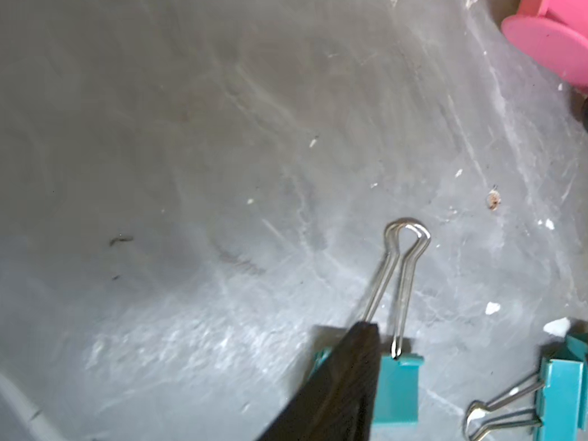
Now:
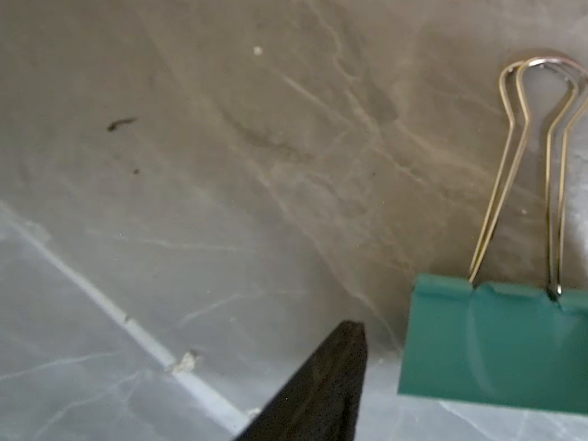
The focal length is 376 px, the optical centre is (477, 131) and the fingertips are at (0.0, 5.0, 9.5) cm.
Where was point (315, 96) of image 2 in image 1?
[279, 232]
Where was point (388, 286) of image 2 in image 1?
[288, 362]
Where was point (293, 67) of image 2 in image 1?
[270, 213]
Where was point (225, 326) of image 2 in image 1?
[142, 410]
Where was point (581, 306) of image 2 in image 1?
[409, 361]
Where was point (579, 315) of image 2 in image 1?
[408, 367]
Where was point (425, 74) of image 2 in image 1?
[347, 225]
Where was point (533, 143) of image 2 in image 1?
[397, 267]
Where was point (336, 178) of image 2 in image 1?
[276, 285]
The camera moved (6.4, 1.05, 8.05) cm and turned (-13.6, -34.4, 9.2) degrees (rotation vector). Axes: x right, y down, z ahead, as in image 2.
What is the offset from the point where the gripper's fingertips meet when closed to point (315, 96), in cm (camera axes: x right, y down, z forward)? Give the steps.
Match in image 1: (279, 232)
Lens distortion: small
Without the rotation = (279, 232) rotated by (13.6, 34.4, -9.2) degrees = (532, 142)
Shift in x = 532 - 315 = 217 px
Pixels from centre = 532 - 477 = 55 px
Depth = (focal length * move right - pixels from centre * move ahead) / shift = (376 * 6.4 - 55 * 8.05) / 217 = (2406.4 - 442.75) / 217 = 1963.65 / 217 = 9.0 cm
Right of the camera = (x - centre x) * depth / focal length = (315 - 477) * 9.0 / 376 = -3.9 cm
Down from the camera = (y - centre y) * depth / focal length = (96 - 131) * 9.0 / 376 = -0.8 cm
Offset = (right, down, depth) - fingertips = (-3.9, -0.8, 9.0) - (0.0, 5.0, 9.5) = (-3.9, -5.8, -0.5) cm
Between the fingers? no
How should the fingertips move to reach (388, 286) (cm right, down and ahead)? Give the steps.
Match in image 1: (288, 362)
Lens distortion: small
Without the rotation = (288, 362) rotated by (13.6, 34.4, -9.2) degrees = (560, 245)
Shift in x = 560 - 388 = 172 px
Pixels from centre = 560 - 477 = 83 px
Depth = (focal length * move right - pixels from centre * move ahead) / shift = (376 * 6.4 - 83 * 8.05) / 172 = (2406.4 - 668.15) / 172 = 1738.25 / 172 = 10.1 cm
Right of the camera ≈ -2.4 cm
Down from the camera ≈ 3.9 cm
Offset = (right, down, depth) - fingertips = (-2.4, 3.9, 10.1) - (0.0, 5.0, 9.5) = (-2.4, -1.1, 0.6) cm
Between the fingers? maybe
